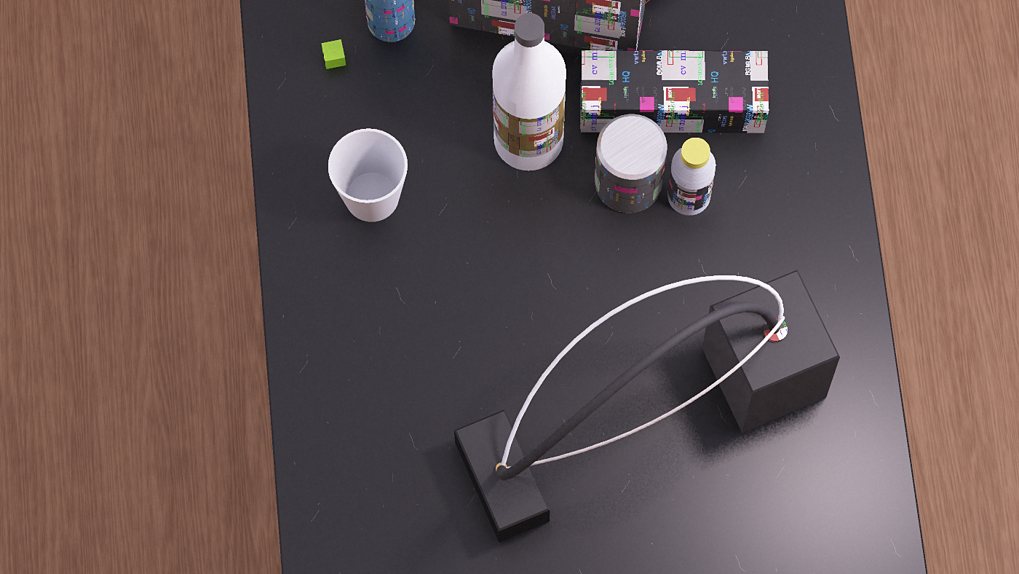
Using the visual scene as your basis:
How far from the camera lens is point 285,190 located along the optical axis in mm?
3233

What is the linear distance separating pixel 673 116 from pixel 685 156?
0.382 ft

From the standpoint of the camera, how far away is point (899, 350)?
3852 mm

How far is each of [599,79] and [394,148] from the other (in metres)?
0.235

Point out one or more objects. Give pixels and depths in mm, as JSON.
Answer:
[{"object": "bottle", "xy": [691, 177], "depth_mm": 3126}, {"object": "can", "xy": [630, 163], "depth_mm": 3124}]

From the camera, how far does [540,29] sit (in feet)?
9.729

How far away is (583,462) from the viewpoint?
313.4 cm

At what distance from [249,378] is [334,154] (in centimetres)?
75.5

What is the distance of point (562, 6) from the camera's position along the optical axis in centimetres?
319.0

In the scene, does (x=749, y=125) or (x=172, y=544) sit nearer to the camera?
(x=749, y=125)

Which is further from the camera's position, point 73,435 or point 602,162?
point 73,435

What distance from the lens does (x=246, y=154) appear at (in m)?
3.943

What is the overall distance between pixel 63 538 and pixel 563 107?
1024 millimetres

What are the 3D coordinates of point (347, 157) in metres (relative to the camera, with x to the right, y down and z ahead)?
(-0.173, -0.138, 3.185)

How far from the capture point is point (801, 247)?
3210 millimetres

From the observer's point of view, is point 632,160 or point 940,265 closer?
point 632,160

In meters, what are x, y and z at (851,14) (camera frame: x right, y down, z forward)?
(0.460, -0.366, 4.004)

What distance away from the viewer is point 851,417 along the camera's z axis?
3.149m
